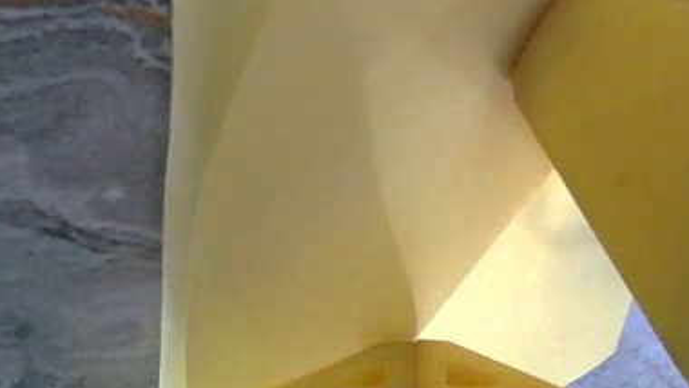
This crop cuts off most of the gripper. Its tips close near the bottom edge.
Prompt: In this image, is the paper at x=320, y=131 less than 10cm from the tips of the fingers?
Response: Yes

